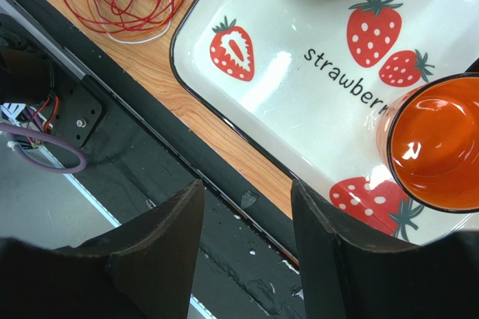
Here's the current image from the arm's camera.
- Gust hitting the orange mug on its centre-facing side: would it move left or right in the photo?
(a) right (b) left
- a
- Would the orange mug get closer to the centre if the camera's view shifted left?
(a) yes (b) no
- b
